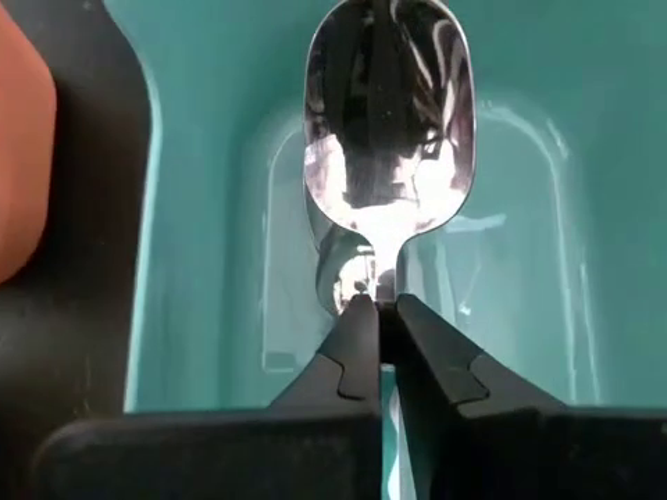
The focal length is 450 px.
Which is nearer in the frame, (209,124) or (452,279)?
(209,124)

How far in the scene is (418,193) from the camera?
0.101m

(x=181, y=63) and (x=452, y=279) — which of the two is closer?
(x=181, y=63)

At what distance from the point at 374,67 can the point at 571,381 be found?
0.166 m

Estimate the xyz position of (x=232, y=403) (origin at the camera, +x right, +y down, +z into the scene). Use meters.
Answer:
(-0.042, 0.064, 0.189)

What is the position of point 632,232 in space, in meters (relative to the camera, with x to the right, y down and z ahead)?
(0.118, -0.007, 0.175)

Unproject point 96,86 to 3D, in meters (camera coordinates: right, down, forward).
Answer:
(-0.122, -0.084, 0.230)

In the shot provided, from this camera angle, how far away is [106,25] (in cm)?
23.8

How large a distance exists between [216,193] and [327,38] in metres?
0.105

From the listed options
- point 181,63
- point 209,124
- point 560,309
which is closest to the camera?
point 181,63

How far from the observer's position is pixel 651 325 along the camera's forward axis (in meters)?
0.164

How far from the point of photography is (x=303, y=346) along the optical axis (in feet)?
0.651

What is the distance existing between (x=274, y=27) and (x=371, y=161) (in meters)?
0.103

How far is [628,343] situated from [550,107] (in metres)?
0.108

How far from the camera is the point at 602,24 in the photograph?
16.2cm

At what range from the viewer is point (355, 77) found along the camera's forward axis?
9.6 cm

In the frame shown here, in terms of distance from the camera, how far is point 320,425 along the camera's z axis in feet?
0.116

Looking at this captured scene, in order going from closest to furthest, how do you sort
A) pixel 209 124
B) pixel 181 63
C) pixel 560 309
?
pixel 181 63
pixel 209 124
pixel 560 309

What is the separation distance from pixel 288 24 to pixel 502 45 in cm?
8.7

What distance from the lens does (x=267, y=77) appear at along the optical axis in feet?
0.636

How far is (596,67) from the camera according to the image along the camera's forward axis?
0.177m

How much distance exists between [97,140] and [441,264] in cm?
17.8

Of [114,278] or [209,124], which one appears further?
[114,278]
